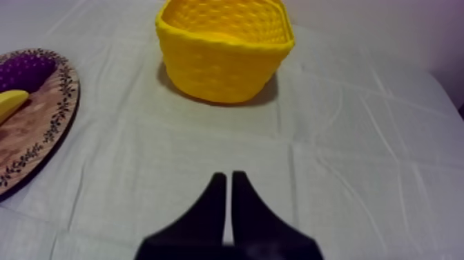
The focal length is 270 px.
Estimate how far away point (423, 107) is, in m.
0.516
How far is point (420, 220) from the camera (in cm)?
31.0
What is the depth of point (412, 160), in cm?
39.0
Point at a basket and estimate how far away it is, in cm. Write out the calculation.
Location: (221, 69)
Opposite edges: (161, 51), (290, 51)
Apparent span = 290 − 161 = 129 px
Actual span ≈ 16.0 cm
Depth = focal length × actual span / apparent span = 270 × 16.0 / 129 = 33.5 cm
